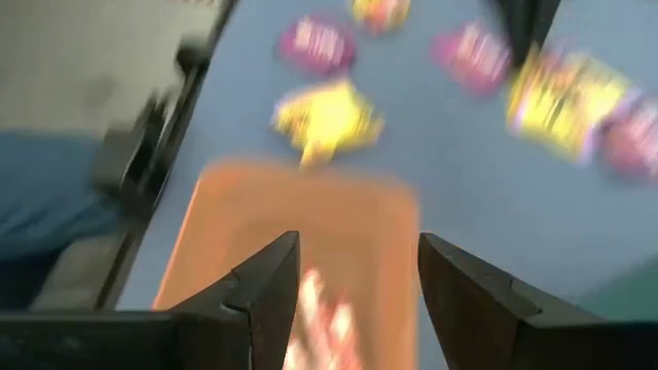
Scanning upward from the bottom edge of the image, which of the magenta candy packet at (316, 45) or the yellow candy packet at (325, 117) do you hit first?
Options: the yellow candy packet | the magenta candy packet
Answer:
the yellow candy packet
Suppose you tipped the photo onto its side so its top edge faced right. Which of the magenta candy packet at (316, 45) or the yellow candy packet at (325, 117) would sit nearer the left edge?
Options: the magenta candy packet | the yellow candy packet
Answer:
the yellow candy packet
